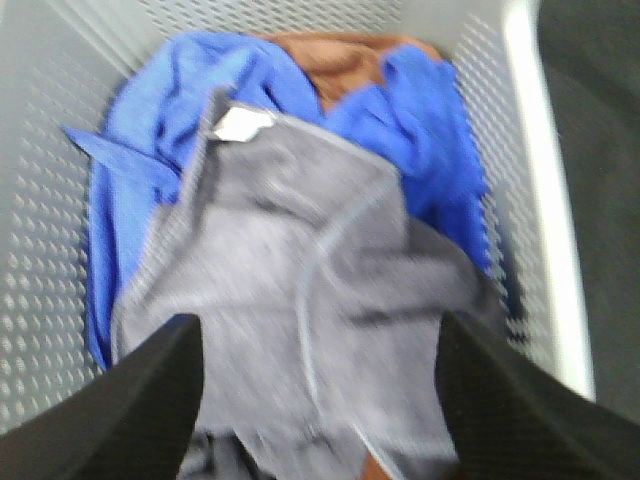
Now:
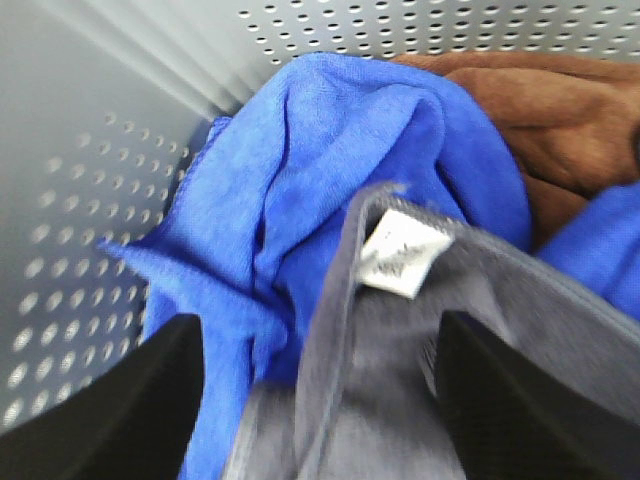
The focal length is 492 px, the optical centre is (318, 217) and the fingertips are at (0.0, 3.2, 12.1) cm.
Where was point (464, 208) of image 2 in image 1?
[281, 110]
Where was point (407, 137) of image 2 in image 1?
[246, 72]
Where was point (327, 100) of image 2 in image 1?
[200, 56]
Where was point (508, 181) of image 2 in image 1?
[307, 95]
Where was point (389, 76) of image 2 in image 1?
[236, 42]
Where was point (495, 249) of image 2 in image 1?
[292, 123]
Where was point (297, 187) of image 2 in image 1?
[183, 103]
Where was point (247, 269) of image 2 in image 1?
[153, 146]
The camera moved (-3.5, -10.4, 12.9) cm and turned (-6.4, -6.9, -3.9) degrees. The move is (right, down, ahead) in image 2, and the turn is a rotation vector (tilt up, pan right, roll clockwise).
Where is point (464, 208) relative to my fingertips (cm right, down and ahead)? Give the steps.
Same point in image 1: (281, 110)
Lens distortion: small
Without the rotation = (281, 110) rotated by (6.4, 6.9, 3.9) degrees = (350, 51)
Disparity in y = 51 - 208 = -157 px
Pixels from centre = 51 - 217 = -166 px
Depth = (focal length * move down - pixels from centre * move ahead) / disparity = (492 * (-10.4) - (-166) * 12.9) / (-157) = (-5116.8 - (-2141.4)) / (-157) = -2975.4 / (-157) = 19.0 cm
Right of the camera = (x - centre x) * depth / focal length = (464 - 318) * 19.0 / 492 = 5.6 cm
Down from the camera = (y - centre y) * depth / focal length = (208 - 217) * 19.0 / 492 = -0.3 cm
From the fingertips = (right, down, depth) - fingertips = (5.6, -0.3, 19.0) - (0.0, 3.2, 12.1) = (5.6, -3.5, 6.9) cm
Would closing now pinch that exact spot? no
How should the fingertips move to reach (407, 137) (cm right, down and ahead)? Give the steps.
Same point in image 1: (246, 72)
Lens distortion: small
Without the rotation = (246, 72) rotated by (6.4, 6.9, 3.9) degrees = (316, 9)
Disparity in y = 9 - 137 = -128 px
Pixels from centre = 9 - 217 = -208 px
Depth = (focal length * move down - pixels from centre * move ahead) / disparity = (492 * (-10.4) - (-208) * 12.9) / (-128) = (-5116.8 - (-2683.2)) / (-128) = -2433.6 / (-128) = 19.0 cm
Right of the camera = (x - centre x) * depth / focal length = (407 - 318) * 19.0 / 492 = 3.4 cm
Down from the camera = (y - centre y) * depth / focal length = (137 - 217) * 19.0 / 492 = -3.1 cm
From the fingertips = (right, down, depth) - fingertips = (3.4, -3.1, 19.0) - (0.0, 3.2, 12.1) = (3.4, -6.3, 6.9) cm
Would closing now pinch that exact spot? no
